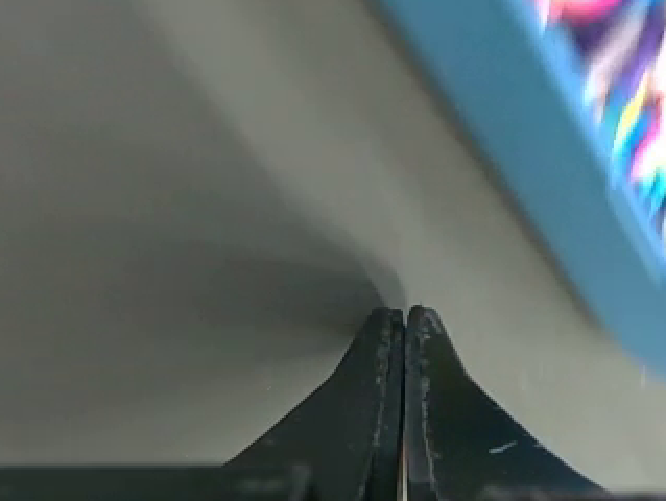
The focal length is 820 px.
From the look of it, the blue tray at x=464, y=36 is 11.0 cm from the camera.
In the depth comparison of the surface at x=368, y=412 and the surface at x=222, y=42, the closer one is the surface at x=368, y=412.
Looking at the surface at x=550, y=59 and the surface at x=216, y=59, the one further back is the surface at x=216, y=59.
From the viewpoint of this photo, the surface at x=178, y=211 is 12.6 cm away.
